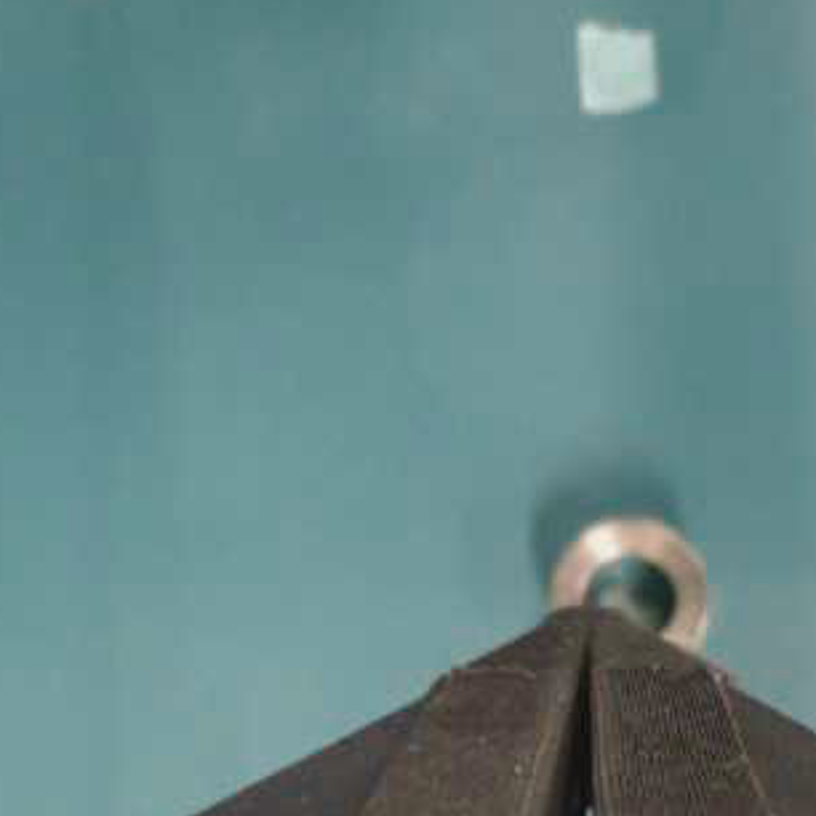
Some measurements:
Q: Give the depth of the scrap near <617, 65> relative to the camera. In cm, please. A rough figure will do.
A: Around 26 cm
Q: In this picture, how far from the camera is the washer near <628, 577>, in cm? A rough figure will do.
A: Around 27 cm
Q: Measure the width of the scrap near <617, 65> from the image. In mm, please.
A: Around 12 mm
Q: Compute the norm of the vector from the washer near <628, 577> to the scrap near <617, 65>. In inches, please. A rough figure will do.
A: Around 3 in
